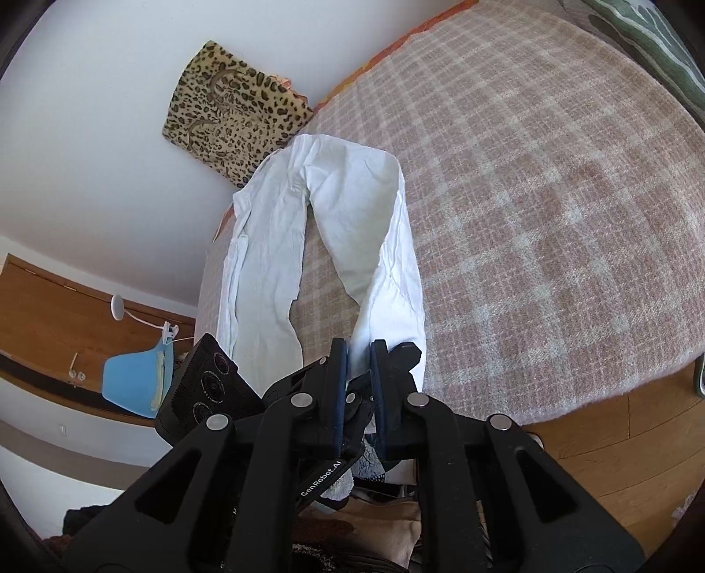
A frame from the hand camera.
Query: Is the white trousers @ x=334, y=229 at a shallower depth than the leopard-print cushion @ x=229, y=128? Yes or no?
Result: yes
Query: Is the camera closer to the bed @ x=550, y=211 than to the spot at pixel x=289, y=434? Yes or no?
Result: no
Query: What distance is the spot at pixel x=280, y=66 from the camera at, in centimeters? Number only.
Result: 47.0
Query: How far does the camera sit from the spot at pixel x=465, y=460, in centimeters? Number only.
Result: 5.4
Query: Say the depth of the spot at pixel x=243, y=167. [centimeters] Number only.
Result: 66.0
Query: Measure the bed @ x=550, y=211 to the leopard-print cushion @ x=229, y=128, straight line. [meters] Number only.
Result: 0.705
